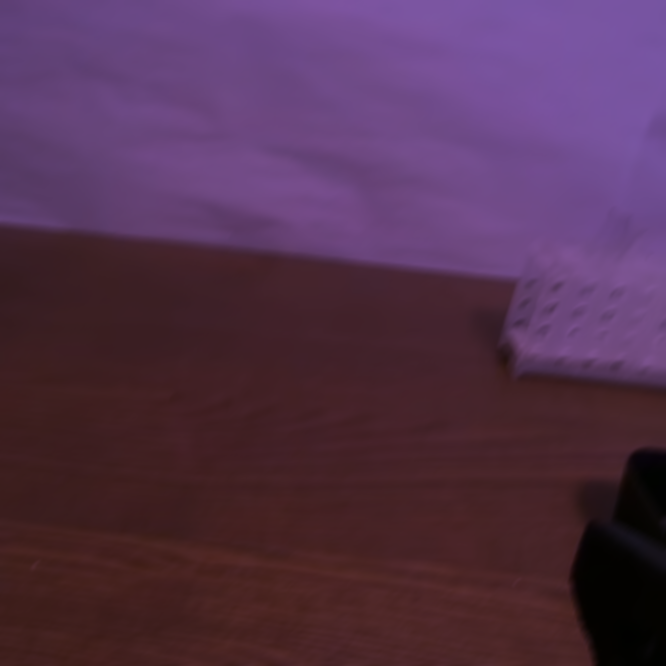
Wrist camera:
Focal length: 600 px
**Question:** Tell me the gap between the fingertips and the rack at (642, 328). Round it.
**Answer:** approximately 17 inches

